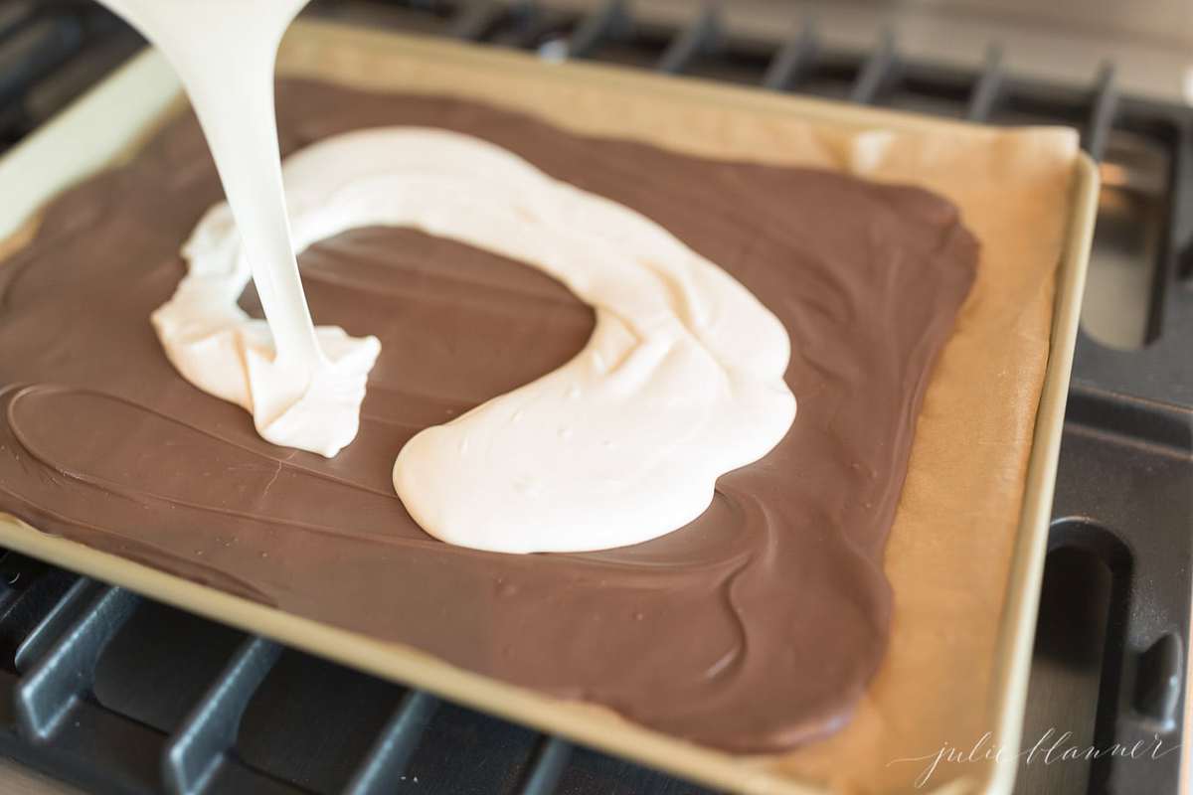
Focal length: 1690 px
**Estimate depth: the white chocolate swirl.
A: 63 inches B: 36 inches C: 20 inches D: 110 inches**
C

**If you measured the white chocolate swirl with a tape, what would you get along its longest side?
A: 4 inches B: 2 inches C: 8 inches D: 16 inches**
C

